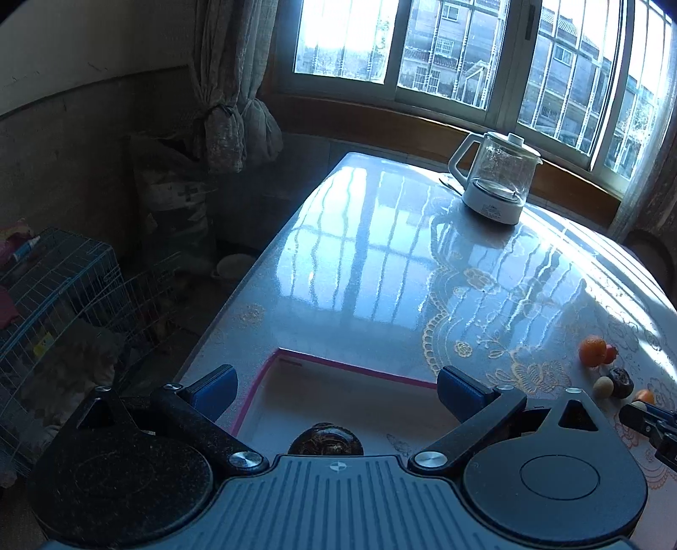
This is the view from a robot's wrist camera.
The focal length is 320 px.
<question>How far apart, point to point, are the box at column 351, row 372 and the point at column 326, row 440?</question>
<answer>6.3 cm</answer>
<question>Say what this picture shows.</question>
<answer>A gripper is in front of a shiny patterned table holding a glass kettle, a pink-rimmed tray and some small round items, beside a bright window.</answer>
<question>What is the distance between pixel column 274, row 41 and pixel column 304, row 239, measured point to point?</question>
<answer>109.6 cm</answer>
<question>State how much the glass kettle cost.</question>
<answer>Can't tell from the photo.</answer>
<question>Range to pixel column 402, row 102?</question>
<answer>106.0 cm</answer>
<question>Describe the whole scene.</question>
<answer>A glossy table with a floral pattern stands by a barred window with curtains, and sunlight reflects off its surface. A clear kettle with a white base sits near the window, a white tray with a pink rim holds a dark shiny object, and small round items lie to the right. A wire cage stands in the dim area on the left, and a dark gripper fills the foreground.</answer>
